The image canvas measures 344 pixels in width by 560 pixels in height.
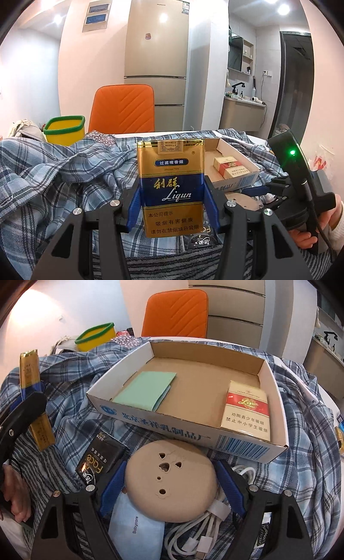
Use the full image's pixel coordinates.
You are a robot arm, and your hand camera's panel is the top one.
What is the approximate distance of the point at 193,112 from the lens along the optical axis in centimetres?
151.8

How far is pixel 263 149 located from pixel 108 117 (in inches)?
27.87

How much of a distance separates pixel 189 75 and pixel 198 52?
1.168ft

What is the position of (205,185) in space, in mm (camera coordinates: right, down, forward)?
(29, 35, 105)

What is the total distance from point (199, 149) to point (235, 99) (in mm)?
1465

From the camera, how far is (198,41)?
1160 mm

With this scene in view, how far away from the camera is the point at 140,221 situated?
162 mm

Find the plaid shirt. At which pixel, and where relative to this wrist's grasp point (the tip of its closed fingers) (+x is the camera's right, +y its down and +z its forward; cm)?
[65, 172], offset (-15.7, 0.8, 1.4)

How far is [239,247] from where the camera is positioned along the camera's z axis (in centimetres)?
4.1

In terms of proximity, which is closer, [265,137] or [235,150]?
[235,150]

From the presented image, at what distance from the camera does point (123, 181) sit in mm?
240

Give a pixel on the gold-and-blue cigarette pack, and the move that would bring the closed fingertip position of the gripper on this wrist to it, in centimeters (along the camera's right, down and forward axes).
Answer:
[171, 187], offset (0.0, 0.0, -2.8)

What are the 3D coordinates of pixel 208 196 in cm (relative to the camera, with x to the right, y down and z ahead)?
(2.8, 4.0, 9.3)

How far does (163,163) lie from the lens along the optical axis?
0.102 meters

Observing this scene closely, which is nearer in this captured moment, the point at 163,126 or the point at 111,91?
the point at 111,91

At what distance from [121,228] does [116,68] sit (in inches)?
62.31

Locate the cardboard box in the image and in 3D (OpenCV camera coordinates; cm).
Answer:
(234, 185), at (12.3, 8.1, 22.8)

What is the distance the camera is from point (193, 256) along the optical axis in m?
0.104

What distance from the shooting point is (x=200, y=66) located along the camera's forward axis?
4.060ft

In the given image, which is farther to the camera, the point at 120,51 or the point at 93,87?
the point at 93,87
